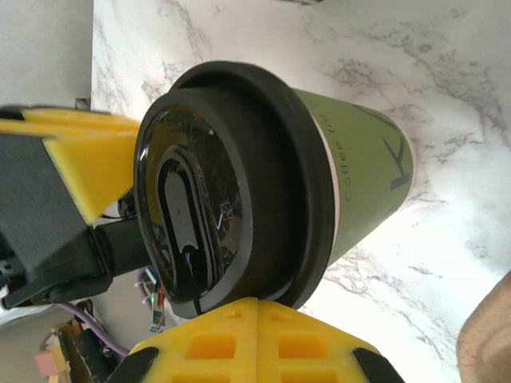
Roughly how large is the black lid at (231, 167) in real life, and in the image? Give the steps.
Real size: about 6.9 cm
Edge pixels: (220, 62), (245, 296)
Apparent size = sqrt((245 - 220)^2 + (296 - 62)^2) = 235 px
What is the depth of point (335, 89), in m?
0.189
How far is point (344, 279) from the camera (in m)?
0.207
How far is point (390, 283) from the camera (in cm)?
18.5
